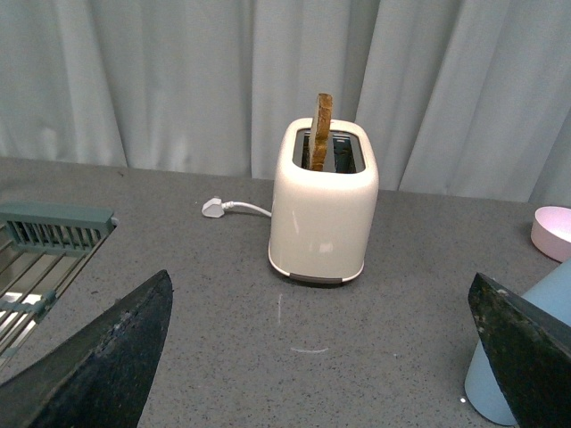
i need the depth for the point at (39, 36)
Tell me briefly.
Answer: The estimated depth of the point at (39, 36) from the camera is 63.6 cm.
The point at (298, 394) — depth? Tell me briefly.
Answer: The point at (298, 394) lies at roughly 36.0 cm from the camera.
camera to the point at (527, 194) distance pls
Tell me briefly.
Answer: From the viewpoint of this photo, the point at (527, 194) is 70.6 cm away.
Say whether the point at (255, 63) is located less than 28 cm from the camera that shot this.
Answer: No
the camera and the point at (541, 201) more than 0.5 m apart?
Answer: Yes
